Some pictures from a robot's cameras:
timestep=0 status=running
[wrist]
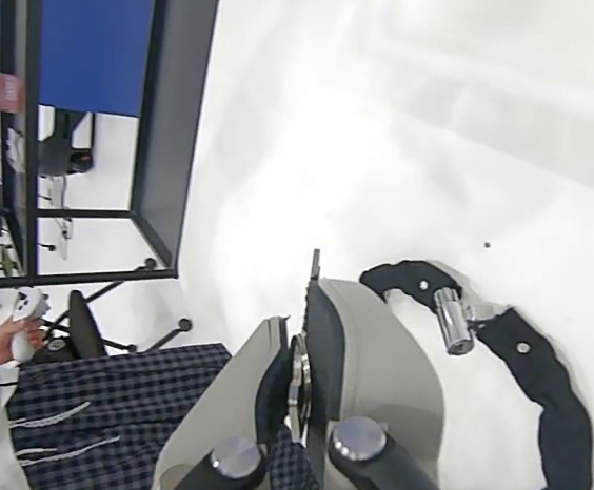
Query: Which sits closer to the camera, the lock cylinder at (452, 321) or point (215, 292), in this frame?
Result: lock cylinder at (452, 321)
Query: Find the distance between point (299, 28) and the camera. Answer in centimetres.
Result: 52.7
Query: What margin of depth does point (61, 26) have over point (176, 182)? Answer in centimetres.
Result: 54.5
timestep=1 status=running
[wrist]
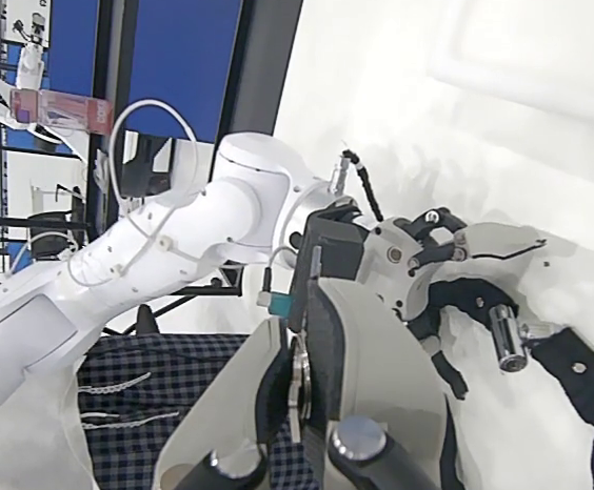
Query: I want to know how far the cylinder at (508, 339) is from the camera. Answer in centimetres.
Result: 34.1
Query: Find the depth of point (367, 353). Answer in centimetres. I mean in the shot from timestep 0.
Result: 9.8
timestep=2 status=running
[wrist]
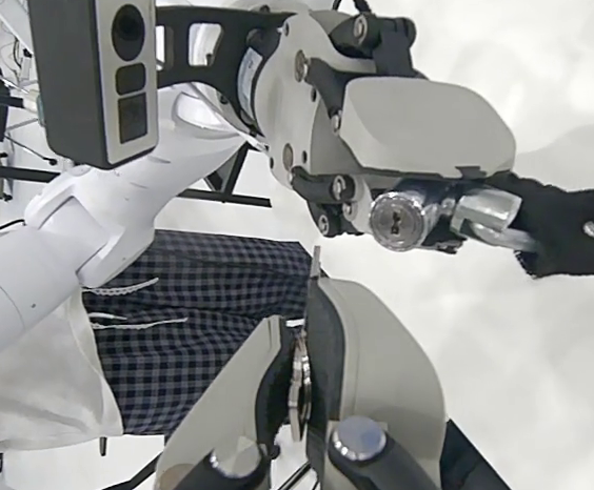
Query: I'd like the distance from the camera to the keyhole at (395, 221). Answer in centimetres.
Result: 15.2
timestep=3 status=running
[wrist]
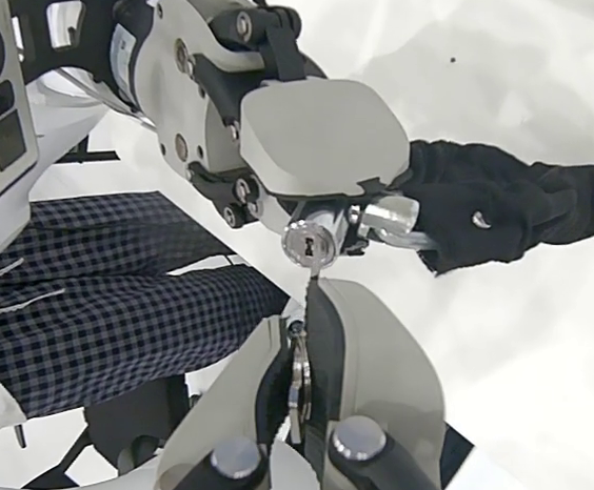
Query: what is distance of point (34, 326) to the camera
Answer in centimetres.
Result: 74.0
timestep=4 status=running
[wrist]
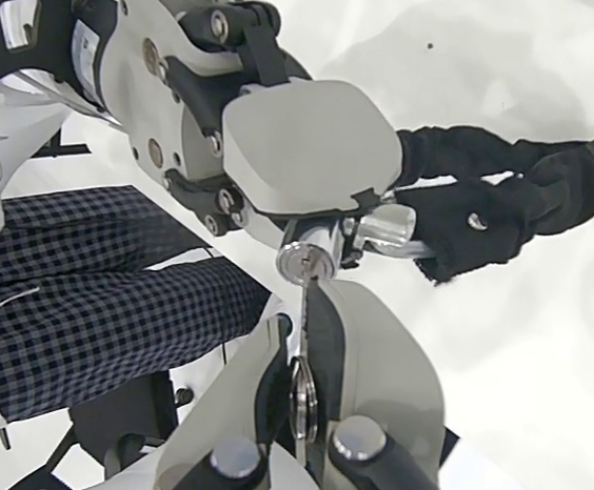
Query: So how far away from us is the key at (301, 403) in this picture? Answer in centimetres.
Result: 10.9
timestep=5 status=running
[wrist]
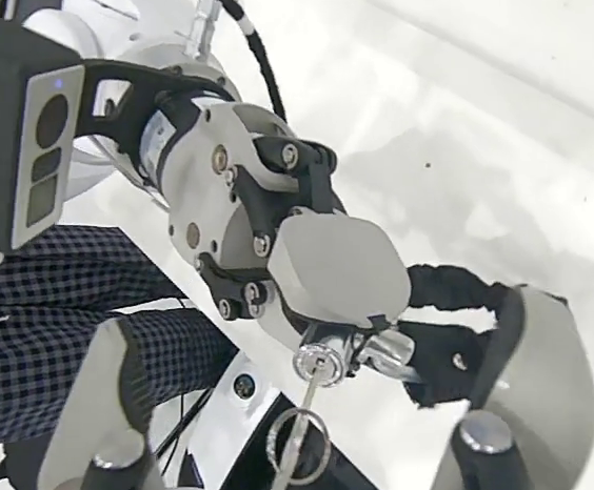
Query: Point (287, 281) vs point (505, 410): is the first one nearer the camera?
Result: No.
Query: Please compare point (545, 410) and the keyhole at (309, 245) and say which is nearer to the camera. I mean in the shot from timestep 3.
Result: keyhole at (309, 245)
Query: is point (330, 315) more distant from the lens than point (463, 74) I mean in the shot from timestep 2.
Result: No.
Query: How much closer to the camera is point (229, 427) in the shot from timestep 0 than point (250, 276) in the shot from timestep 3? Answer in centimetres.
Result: 102.8
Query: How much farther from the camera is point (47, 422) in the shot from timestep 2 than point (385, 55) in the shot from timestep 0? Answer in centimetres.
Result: 29.5
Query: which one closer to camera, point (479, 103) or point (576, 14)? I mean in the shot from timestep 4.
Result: point (576, 14)
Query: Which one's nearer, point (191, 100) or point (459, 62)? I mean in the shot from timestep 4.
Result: point (191, 100)
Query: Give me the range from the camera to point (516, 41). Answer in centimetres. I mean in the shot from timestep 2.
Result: 48.7
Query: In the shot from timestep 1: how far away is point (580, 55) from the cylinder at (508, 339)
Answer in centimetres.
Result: 18.5
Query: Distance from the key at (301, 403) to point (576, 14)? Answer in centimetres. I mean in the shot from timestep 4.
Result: 36.5
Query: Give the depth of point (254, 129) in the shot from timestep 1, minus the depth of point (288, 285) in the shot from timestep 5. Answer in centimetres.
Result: 109.7
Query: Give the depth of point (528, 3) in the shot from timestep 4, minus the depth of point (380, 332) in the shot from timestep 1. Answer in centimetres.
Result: 26.5
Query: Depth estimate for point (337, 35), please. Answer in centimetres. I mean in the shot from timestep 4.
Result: 46.8
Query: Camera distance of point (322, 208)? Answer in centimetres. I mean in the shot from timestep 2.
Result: 22.3
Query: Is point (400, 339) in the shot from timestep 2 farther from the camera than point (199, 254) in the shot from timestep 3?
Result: No.
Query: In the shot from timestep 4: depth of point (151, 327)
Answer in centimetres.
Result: 88.2
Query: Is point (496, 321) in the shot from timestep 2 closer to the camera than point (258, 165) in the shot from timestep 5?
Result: No.
